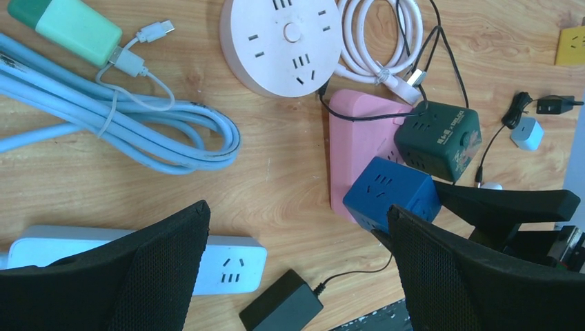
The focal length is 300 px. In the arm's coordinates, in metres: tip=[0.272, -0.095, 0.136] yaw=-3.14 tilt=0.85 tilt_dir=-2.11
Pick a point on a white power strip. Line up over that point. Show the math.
White power strip: at (234, 254)
Going straight down, the gripper lands at: (223, 166)
Gap right in the image ≈ 0.001 m
Gap up in the image ≈ -0.072 m
Image right, in the arm's axes = (cos(yaw), sin(yaw)) = (cos(-3.14), sin(-3.14)) = (-1.000, -0.002)
Image up, in the arm's axes = (-sin(yaw), cos(yaw)) = (0.002, -1.000)
Move = gap right × image right + gap up × image up = 0.001 × (-1.000, -0.002) + (-0.072) × (0.002, -1.000) = (-0.001, 0.072) m
New position = tip + move = (0.272, -0.095) + (-0.001, 0.072) = (0.271, -0.023) m
Length of the move = √((-0.001)² + 0.072²) = 0.072 m
Lined up before moving (within 0.02 m)? 0.072 ≥ 0.02, so no
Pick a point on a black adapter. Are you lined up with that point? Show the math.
Black adapter: at (287, 306)
Going straight down, the gripper lands at: (223, 166)
Gap right in the image ≈ 0.052 m
Gap up in the image ≈ -0.138 m
Image right, in the arm's axes = (cos(yaw), sin(yaw)) = (cos(-3.14), sin(-3.14)) = (-1.000, -0.002)
Image up, in the arm's axes = (-sin(yaw), cos(yaw)) = (0.002, -1.000)
Move = gap right × image right + gap up × image up = 0.052 × (-1.000, -0.002) + (-0.138) × (0.002, -1.000) = (-0.052, 0.138) m
New position = tip + move = (0.272, -0.095) + (-0.052, 0.138) = (0.220, 0.043) m
Length of the move = √((-0.052)² + 0.138²) = 0.147 m
Lined up (within 0.02 m)? 0.147 ≥ 0.02, so no
